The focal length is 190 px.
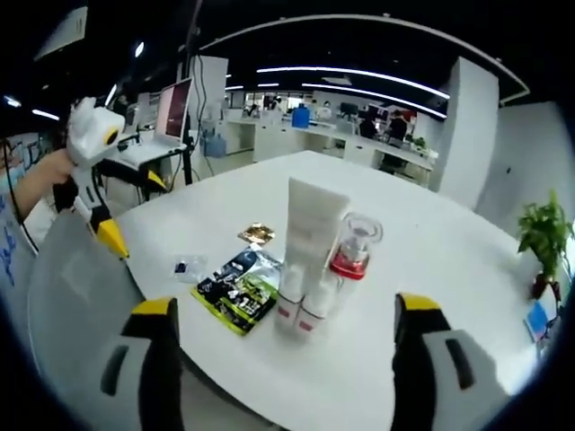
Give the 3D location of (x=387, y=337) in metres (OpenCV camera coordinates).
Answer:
(0.150, 0.181, 0.203)

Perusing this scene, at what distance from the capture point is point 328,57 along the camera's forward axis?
318.5 centimetres

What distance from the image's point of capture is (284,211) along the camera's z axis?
491mm

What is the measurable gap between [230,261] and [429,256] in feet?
1.510

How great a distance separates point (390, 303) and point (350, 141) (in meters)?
2.289

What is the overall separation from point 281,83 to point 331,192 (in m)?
5.795

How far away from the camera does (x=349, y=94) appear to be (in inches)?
162.80

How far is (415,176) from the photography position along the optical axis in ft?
8.081

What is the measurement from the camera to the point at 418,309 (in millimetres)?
71

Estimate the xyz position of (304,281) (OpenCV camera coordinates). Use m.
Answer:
(0.017, 0.062, 0.166)

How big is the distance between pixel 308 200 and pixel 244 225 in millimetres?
279

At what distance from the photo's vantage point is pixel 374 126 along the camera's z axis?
3.568 m

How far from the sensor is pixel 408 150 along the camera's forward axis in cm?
290.5

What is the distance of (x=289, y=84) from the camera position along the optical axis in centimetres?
452.8

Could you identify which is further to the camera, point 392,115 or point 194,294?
point 392,115

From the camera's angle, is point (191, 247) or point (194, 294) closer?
point (194, 294)

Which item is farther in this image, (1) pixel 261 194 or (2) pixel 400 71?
(2) pixel 400 71

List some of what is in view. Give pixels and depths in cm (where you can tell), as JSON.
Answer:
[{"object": "monitor", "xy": [182, 112], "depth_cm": 48.5}, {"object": "gold sachet", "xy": [258, 235], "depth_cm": 39.2}, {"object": "small clear sachet", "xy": [187, 266]}, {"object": "dark green pouch", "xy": [235, 287], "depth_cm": 26.9}, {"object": "potted plant", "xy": [544, 242]}, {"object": "tall white tube", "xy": [305, 233], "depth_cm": 17.9}]
